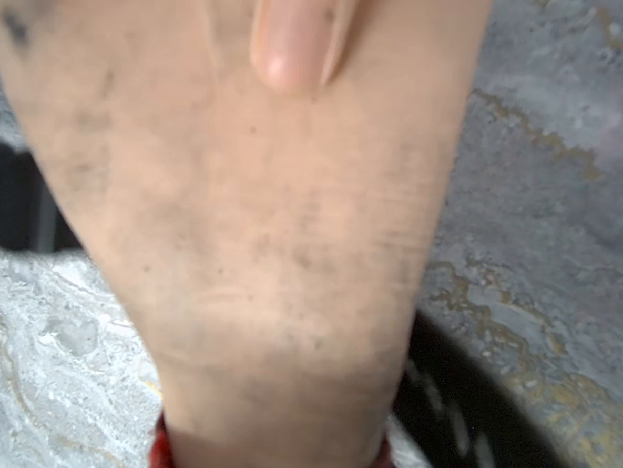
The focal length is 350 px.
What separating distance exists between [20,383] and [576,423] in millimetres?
228

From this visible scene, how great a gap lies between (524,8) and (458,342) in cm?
9.6

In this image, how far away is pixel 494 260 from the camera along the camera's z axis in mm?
116

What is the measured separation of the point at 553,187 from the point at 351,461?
0.094 m

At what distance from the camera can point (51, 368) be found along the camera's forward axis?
154 mm

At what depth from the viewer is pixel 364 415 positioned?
0.067 meters

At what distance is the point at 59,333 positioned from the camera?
15.2 cm

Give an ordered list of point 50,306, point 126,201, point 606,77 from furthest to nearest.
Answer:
point 50,306
point 606,77
point 126,201

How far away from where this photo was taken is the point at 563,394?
114 millimetres

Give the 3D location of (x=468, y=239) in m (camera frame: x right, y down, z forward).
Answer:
(0.049, 0.002, 0.117)

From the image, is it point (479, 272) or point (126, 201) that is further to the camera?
point (479, 272)

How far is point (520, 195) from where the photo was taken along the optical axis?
0.374 feet

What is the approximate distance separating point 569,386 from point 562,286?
28 millimetres

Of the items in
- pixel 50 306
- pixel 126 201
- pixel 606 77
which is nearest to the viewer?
pixel 126 201

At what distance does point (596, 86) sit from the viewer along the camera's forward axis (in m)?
0.110

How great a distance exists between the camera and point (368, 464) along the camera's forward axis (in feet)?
0.230

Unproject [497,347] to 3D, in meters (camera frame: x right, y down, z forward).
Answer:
(0.057, 0.033, 0.117)

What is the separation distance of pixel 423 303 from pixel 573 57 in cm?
7.9

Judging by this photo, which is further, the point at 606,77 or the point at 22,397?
the point at 22,397

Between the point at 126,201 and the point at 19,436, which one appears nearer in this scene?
the point at 126,201

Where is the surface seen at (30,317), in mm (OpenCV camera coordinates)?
(-135, 38, 156)

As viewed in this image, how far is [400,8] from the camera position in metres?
0.056
